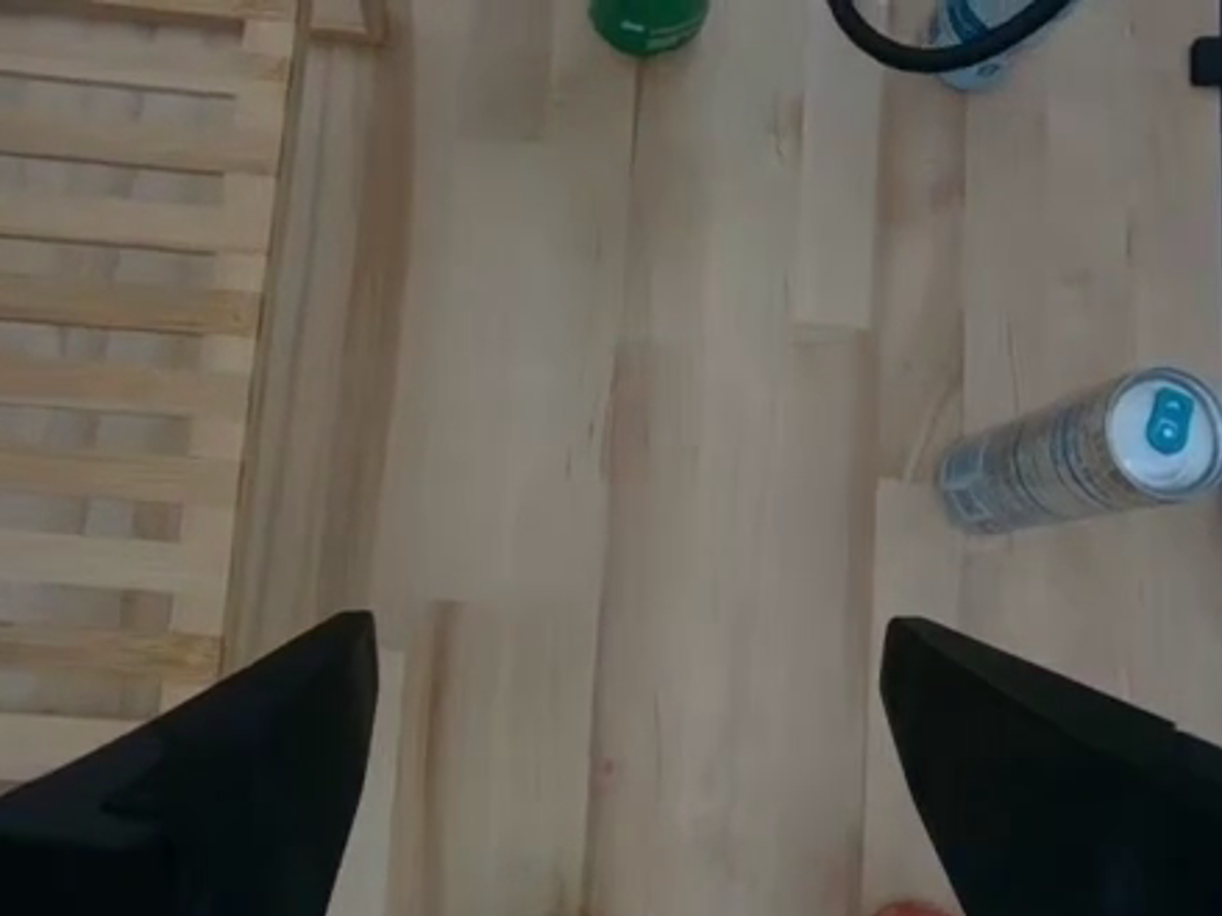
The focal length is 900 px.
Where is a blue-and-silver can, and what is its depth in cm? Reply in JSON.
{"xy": [1125, 449], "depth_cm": 33.6}
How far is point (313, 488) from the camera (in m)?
0.44
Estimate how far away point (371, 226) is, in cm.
46.2
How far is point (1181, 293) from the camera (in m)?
0.49
